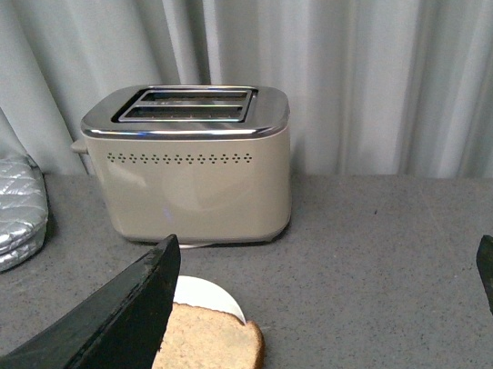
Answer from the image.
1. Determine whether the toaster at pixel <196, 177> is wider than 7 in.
Yes.
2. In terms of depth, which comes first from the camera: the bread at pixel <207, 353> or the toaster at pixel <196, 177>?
It's the bread.
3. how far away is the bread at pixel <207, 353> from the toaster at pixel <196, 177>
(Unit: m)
Close to 0.188 m.
